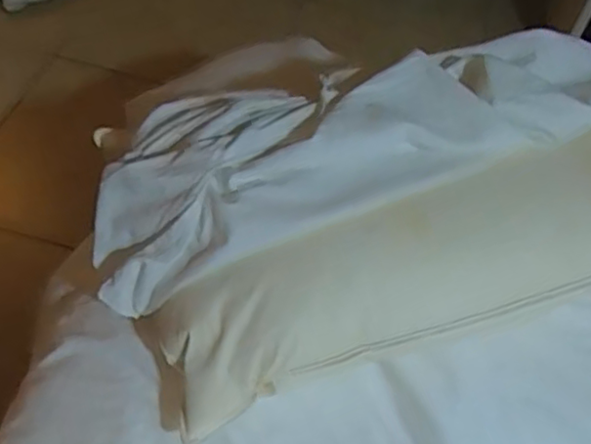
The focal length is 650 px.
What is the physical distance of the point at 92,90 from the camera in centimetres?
167.7

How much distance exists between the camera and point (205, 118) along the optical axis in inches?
28.67

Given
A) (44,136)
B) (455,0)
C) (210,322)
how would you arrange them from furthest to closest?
(455,0) > (44,136) > (210,322)

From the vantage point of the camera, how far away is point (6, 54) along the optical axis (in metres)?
1.770

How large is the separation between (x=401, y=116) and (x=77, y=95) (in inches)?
47.57

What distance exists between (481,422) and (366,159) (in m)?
0.316

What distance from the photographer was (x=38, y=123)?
63.11 inches

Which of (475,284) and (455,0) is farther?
(455,0)

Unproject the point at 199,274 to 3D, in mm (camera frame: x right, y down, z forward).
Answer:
(-94, 51, 642)

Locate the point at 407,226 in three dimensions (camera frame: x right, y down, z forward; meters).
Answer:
(0.111, 0.004, 0.640)

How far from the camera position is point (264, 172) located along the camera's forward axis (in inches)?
25.71

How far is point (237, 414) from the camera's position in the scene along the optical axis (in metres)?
0.639

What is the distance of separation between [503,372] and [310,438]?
235 mm

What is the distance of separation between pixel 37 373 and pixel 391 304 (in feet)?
1.314

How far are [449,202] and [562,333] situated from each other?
250mm

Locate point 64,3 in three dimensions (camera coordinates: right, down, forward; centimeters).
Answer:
(-70.0, -66.3, 199.8)

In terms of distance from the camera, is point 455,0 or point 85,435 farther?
point 455,0

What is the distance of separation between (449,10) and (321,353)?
5.848 feet

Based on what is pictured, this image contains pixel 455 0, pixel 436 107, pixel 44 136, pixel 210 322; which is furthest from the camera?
pixel 455 0

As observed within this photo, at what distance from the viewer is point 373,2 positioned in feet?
6.745

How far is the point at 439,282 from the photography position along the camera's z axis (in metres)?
0.659

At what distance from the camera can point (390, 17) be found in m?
2.094

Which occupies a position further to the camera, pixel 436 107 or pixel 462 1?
pixel 462 1
